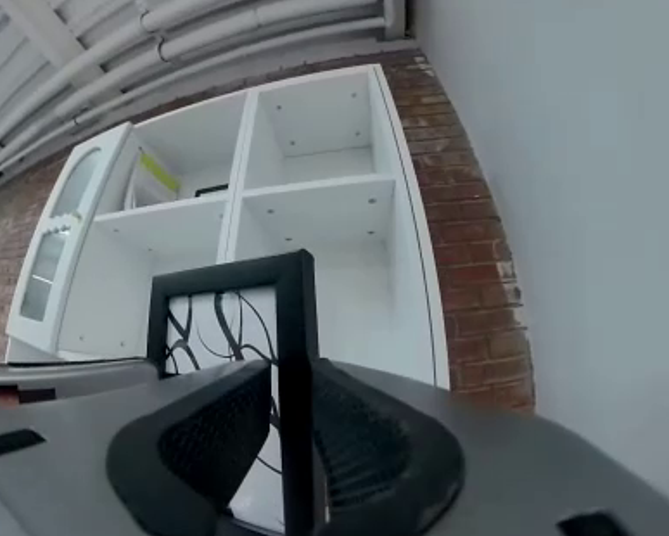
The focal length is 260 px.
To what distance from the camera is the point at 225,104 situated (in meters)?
0.53

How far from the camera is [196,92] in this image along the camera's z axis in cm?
102.7

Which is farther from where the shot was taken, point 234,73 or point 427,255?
point 234,73

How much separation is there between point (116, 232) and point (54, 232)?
0.20 m

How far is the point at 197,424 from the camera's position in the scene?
0.06 m

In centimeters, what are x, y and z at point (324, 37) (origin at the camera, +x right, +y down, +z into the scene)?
(-0.5, -103.9, 92.1)

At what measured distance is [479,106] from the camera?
667 mm

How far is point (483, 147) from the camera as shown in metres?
0.71

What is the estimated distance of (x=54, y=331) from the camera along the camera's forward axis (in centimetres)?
35.5

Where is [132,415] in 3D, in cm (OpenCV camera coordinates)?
(-5.0, 4.1, 5.2)

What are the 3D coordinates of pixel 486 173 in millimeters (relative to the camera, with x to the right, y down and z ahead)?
(467, -267, 722)

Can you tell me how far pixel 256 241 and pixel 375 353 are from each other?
1.088ft

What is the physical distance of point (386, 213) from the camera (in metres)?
0.49

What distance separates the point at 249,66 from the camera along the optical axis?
0.98 meters

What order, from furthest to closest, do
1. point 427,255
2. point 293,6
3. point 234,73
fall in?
point 234,73 > point 293,6 > point 427,255

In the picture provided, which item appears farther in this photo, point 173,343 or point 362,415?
point 173,343

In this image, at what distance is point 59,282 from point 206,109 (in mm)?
552

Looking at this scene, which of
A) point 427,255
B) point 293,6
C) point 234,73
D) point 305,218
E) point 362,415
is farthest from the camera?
point 234,73

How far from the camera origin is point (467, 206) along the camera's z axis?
70.6 centimetres

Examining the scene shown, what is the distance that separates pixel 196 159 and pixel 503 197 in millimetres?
912

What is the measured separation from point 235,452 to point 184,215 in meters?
0.49

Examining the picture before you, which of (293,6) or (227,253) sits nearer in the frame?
(227,253)

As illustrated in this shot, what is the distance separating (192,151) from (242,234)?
1.557 feet
